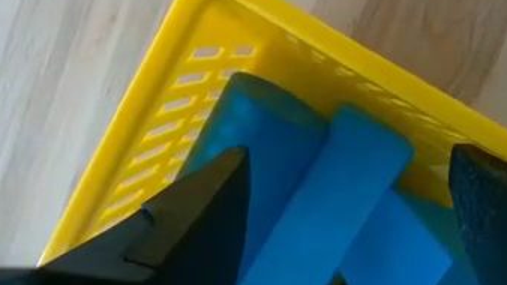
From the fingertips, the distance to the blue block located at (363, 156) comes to 1.7 cm.
